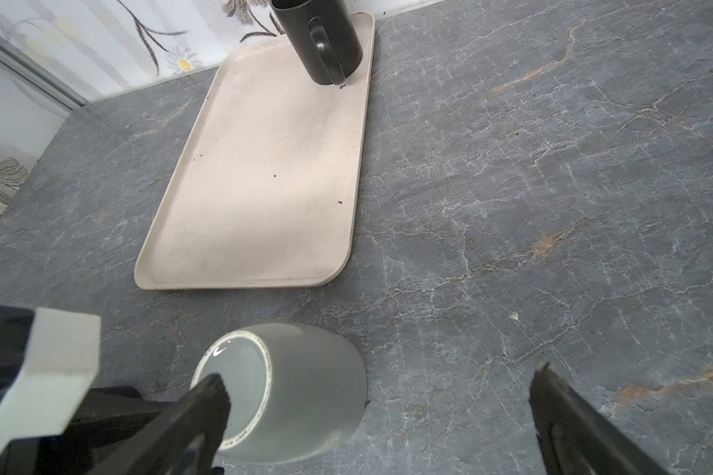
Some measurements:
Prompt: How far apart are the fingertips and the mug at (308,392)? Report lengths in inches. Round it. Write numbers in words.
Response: Four inches

